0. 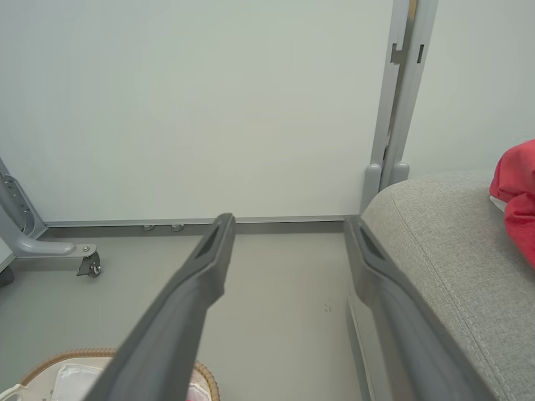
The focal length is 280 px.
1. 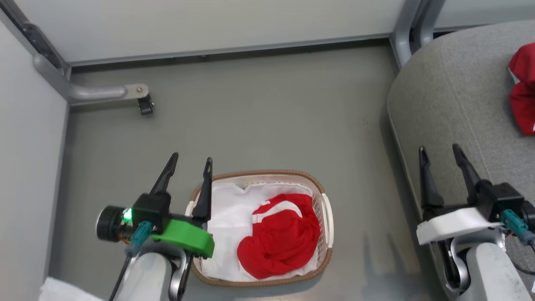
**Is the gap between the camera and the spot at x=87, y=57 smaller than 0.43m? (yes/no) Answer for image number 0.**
no

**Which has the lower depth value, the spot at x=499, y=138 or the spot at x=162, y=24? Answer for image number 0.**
the spot at x=162, y=24

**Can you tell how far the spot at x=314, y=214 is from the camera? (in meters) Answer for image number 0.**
~0.765m

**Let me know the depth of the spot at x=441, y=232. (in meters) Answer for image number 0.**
~0.304m

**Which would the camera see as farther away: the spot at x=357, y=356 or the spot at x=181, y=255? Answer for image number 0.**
the spot at x=181, y=255

